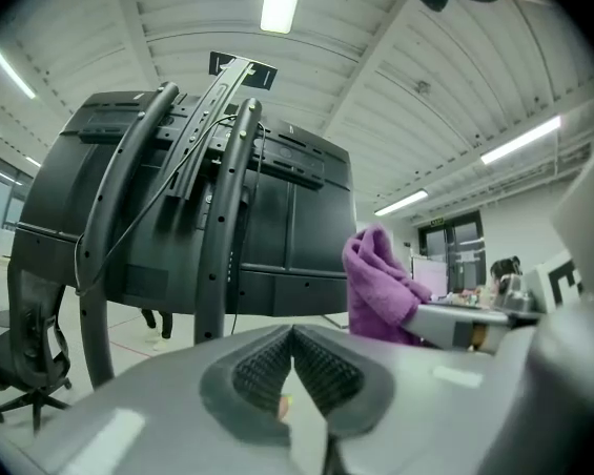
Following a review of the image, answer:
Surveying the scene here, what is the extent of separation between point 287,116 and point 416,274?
2.15 m

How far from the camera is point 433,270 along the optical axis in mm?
1178

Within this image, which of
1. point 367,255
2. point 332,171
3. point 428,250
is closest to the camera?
point 367,255

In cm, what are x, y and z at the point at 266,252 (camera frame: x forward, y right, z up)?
(38.3, -7.5, -3.8)

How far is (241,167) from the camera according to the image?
0.871 feet

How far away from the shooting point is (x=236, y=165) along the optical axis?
0.26 metres

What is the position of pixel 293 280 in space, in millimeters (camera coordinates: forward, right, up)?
(372, -7, -102)

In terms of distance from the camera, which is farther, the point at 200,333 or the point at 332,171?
the point at 332,171

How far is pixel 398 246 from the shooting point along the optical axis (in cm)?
384.0

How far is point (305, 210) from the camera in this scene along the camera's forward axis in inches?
18.42

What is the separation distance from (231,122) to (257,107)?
7.0 centimetres

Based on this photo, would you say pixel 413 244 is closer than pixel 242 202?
No

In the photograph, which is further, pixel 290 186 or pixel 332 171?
pixel 332 171

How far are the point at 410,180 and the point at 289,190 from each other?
317.2cm

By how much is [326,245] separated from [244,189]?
0.920ft

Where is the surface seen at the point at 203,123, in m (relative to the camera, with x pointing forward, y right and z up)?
(0.282, -0.206, 0.262)

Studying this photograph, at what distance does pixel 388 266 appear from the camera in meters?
0.14

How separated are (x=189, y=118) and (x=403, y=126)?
232.0 centimetres

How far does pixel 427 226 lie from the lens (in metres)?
3.94

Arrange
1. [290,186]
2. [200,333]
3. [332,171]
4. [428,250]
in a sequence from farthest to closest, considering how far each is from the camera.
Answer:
[428,250]
[332,171]
[290,186]
[200,333]

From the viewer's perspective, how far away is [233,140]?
26.7 cm

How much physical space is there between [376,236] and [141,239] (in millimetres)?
392

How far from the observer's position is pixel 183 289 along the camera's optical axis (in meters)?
0.25
